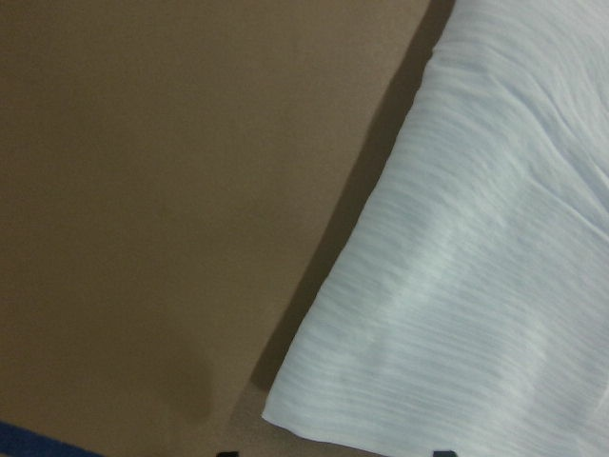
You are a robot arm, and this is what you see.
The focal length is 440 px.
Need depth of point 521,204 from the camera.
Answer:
~19.9 centimeters.
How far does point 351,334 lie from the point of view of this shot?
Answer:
~17.1 centimeters.
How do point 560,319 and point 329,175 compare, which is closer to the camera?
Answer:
Point 329,175.
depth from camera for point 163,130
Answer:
~16.0 centimeters.
